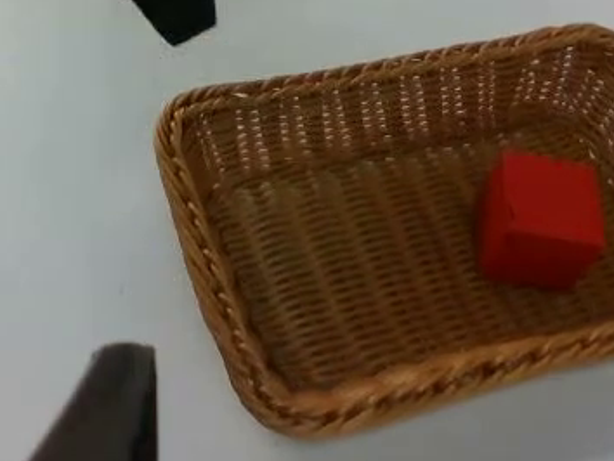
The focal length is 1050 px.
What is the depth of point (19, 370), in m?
0.53
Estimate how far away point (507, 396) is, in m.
0.55
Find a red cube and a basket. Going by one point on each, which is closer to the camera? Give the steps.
Red cube: pixel (540, 217), depth ≈ 53.7 cm
Basket: pixel (450, 205), depth ≈ 60.3 cm
Depths: 53.7 < 60.3
Answer: red cube
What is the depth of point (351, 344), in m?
0.55
